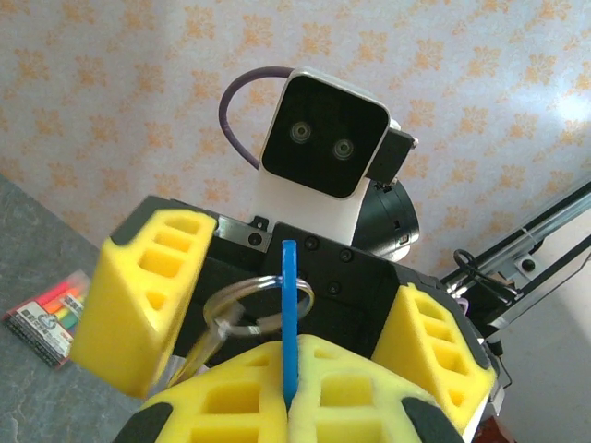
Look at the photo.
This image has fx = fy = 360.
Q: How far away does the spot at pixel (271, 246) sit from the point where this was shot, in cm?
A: around 15.5 cm
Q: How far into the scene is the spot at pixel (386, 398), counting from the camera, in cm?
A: around 6.3 cm
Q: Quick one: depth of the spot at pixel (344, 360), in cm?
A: around 7.7 cm
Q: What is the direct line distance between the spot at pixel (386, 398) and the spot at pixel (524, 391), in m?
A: around 3.982 m
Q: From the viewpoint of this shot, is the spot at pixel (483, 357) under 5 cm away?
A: no
